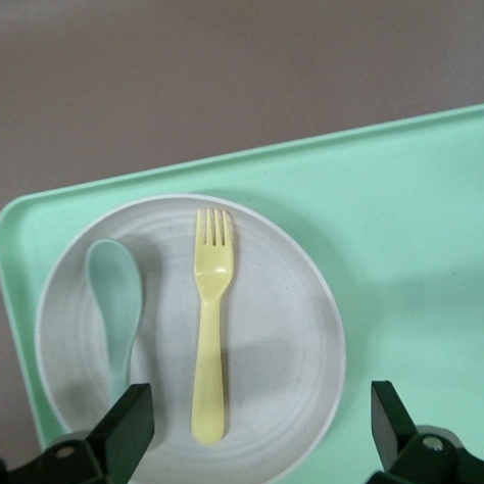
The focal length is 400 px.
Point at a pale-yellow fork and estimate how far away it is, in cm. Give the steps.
Location: (210, 327)
Endpoints: (211, 444), (215, 209)
Size in the image = √((215 − 211)² + (444 − 209)²) = 235 px
Actual size ≈ 16.3 cm
Depth = focal length × actual size / size in the image = 400 × 16.3 / 235 = 27.7 cm
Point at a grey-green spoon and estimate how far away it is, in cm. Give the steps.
Location: (115, 305)
Endpoints: (106, 239), (130, 369)
Size in the image = √((130 − 106)² + (369 − 239)²) = 132 px
Actual size ≈ 9.0 cm
Depth = focal length × actual size / size in the image = 400 × 9.0 / 132 = 27.3 cm
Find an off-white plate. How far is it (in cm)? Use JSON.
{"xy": [277, 346], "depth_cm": 26.7}
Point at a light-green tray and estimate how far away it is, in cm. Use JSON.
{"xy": [449, 255], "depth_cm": 24.9}
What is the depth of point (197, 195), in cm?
23.9
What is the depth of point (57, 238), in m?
0.279
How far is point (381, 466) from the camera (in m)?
0.270
